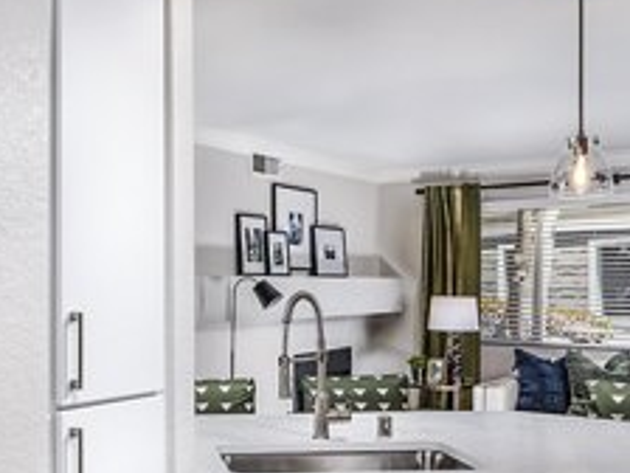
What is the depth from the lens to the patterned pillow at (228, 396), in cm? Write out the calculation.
Edge pixels: (194, 396), (255, 395)
True size across the line of sight ~ 31.8 cm
Size in pixels = sqrt((255 - 194)**2 + (396 - 395)**2) = 61 px
Focal length ~ 960 px
Depth = focal length * true size / size in pixels = 960 * 31.8 / 61 = 500.5 cm
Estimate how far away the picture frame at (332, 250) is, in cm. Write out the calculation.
Edge pixels: (329, 224), (329, 276)
True size across the line of sight ~ 39.9 cm
Size in pixels = 276 - 224 = 52 px
Depth = focal length * true size / size in pixels = 960 * 39.9 / 52 = 736.6 cm
